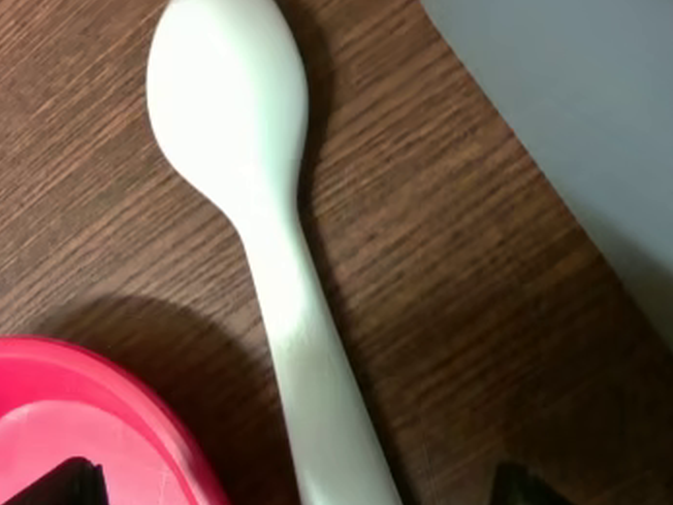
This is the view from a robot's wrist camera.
the surface at x=156, y=136 depth from viewpoint (meters) = 0.130
depth reading for the surface at x=542, y=344 (meters) = 0.112
the surface at x=489, y=263 to the surface at x=542, y=344 dist (meters) = 0.017
estimated depth of the surface at x=417, y=133 (meters) = 0.122
measured depth of the surface at x=466, y=276 (meters) = 0.117
